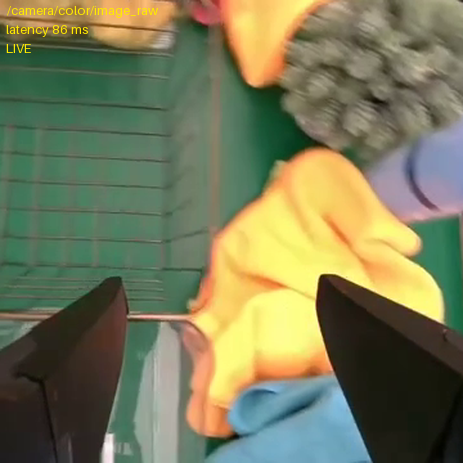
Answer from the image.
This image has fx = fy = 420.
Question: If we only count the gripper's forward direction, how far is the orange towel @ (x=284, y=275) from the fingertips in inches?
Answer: approx. 8.6 in

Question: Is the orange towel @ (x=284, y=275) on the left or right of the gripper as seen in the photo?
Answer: right

